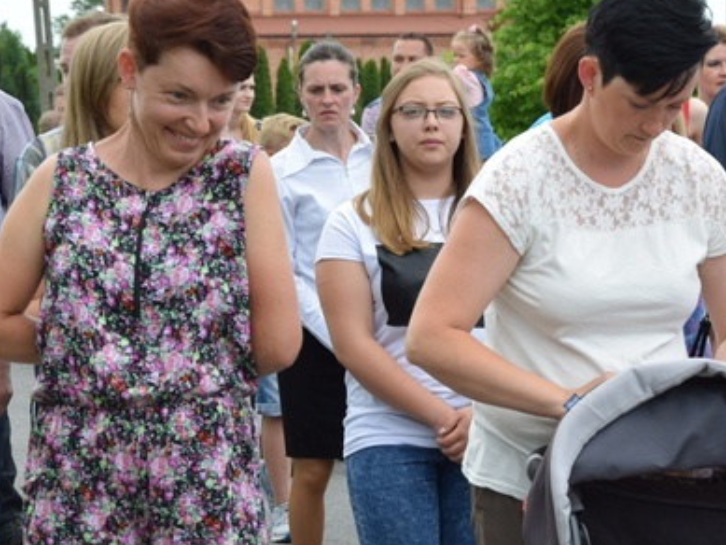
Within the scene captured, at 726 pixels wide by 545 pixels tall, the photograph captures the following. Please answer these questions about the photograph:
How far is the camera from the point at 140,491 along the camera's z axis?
4.40 m

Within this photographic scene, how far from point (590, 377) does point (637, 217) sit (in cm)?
38

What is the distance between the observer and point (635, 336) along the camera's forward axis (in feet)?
14.4

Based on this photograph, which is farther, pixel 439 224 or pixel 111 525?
pixel 439 224

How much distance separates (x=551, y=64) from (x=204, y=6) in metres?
1.86

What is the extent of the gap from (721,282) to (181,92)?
132 centimetres

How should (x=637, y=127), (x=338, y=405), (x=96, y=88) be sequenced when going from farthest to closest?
1. (x=338, y=405)
2. (x=96, y=88)
3. (x=637, y=127)

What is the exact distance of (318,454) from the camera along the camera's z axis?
7975 mm

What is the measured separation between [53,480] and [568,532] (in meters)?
1.24

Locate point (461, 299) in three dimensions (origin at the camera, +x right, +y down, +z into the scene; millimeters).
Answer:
(220, 60, 4359)

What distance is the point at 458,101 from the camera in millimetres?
6128

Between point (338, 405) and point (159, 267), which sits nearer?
point (159, 267)

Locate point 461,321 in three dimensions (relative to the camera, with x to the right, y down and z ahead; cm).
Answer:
(22, 11, 436)

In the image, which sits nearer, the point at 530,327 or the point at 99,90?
the point at 530,327

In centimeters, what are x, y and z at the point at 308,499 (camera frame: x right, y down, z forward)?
(-23, 94, 815)

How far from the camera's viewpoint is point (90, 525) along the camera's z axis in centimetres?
441

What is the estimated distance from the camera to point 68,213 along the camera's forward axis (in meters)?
4.41

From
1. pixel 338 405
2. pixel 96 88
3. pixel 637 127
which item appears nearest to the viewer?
pixel 637 127

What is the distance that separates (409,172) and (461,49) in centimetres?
852

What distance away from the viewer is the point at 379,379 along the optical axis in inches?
227

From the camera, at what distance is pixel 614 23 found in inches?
166

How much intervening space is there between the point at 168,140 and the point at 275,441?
5671 mm

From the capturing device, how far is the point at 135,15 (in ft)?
14.3
